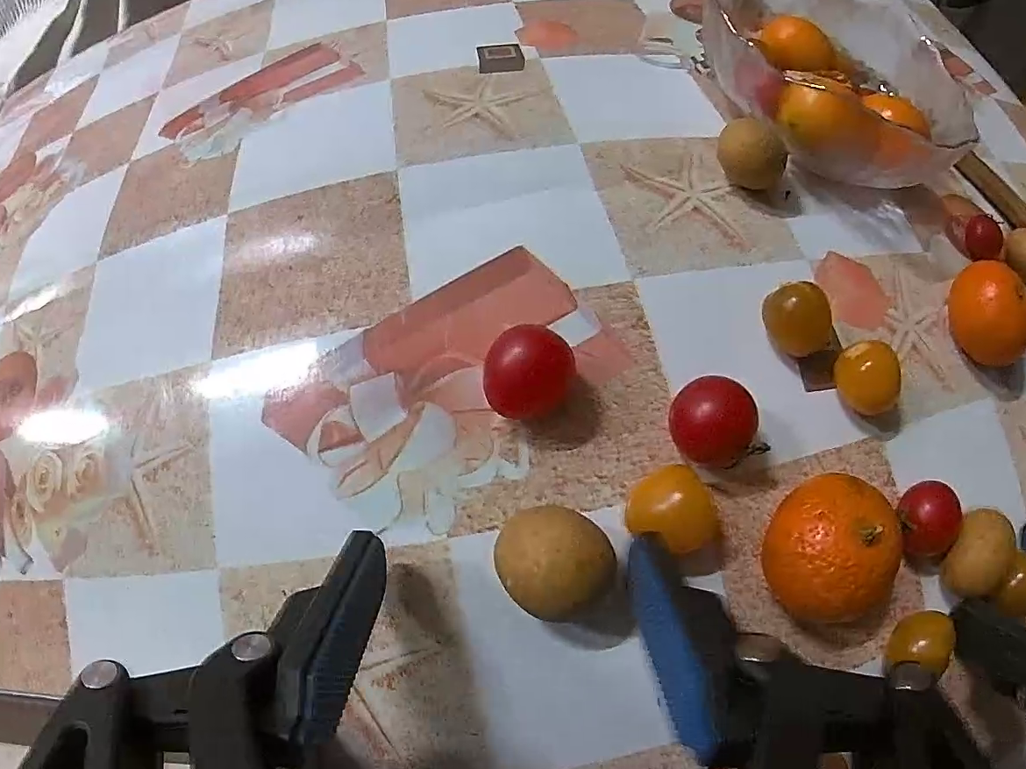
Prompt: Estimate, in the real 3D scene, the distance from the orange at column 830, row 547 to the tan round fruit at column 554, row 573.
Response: 6.2 cm

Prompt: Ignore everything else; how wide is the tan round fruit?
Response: 2.7 cm

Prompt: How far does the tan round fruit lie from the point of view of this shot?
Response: 10.7 cm

